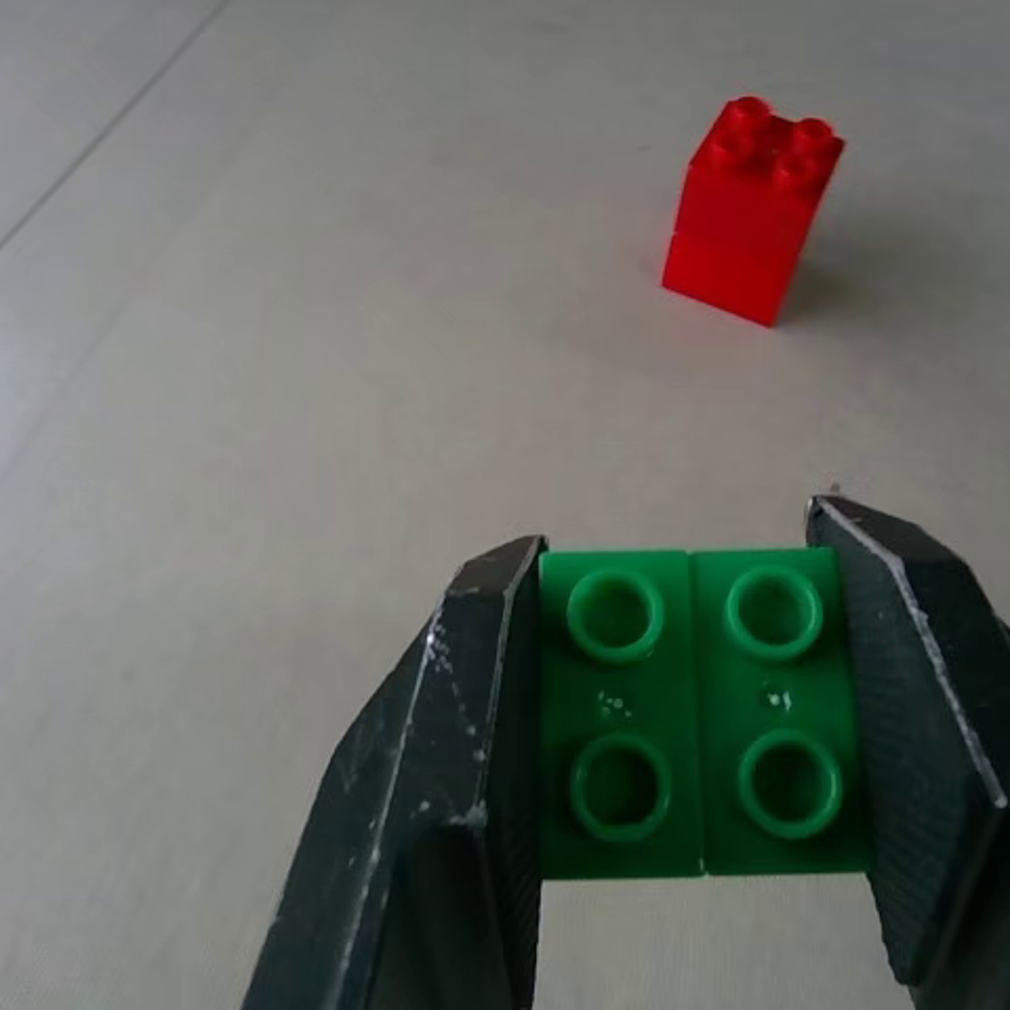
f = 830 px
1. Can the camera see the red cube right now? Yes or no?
yes
